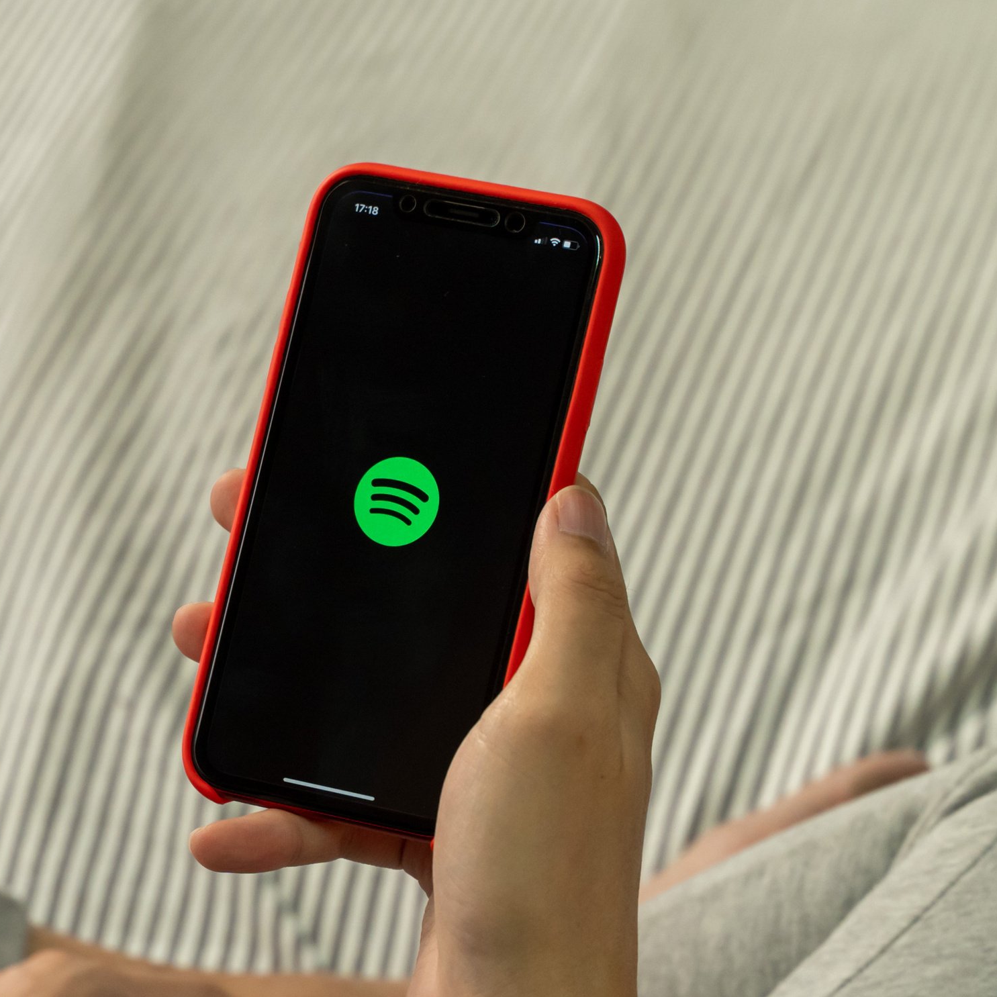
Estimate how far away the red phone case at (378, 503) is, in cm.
110.9
